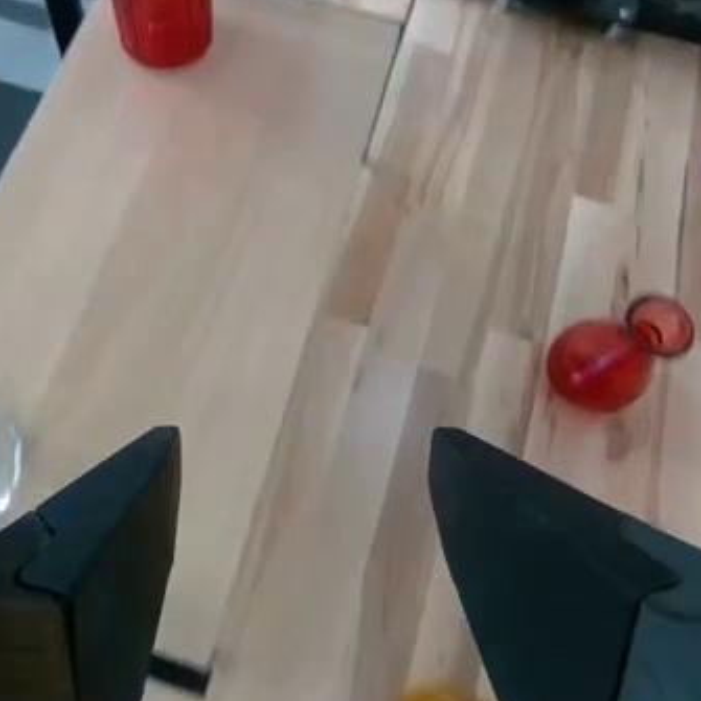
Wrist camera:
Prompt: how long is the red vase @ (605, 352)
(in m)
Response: 0.098

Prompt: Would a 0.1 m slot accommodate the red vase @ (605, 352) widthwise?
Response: Yep.

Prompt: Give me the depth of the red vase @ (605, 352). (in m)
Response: 0.449

